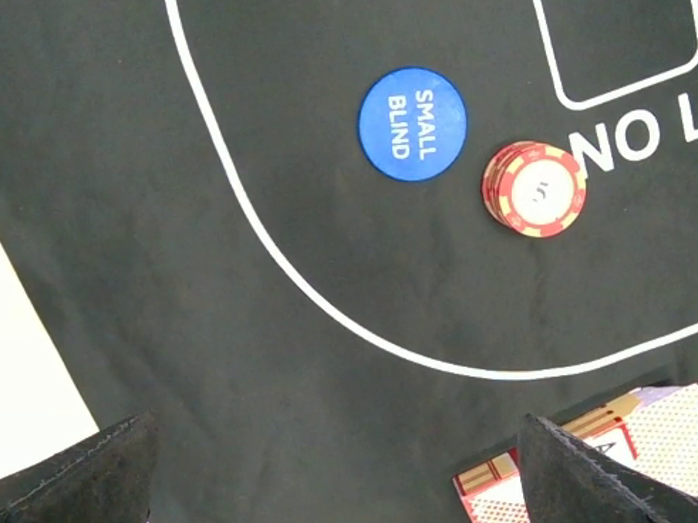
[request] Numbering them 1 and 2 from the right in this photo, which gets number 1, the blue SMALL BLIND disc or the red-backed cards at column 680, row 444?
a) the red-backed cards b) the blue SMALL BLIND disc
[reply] a
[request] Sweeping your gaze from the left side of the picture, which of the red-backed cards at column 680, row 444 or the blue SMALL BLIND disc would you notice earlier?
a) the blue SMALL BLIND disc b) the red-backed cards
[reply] a
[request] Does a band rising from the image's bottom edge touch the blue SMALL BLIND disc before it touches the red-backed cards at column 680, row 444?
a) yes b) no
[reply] b
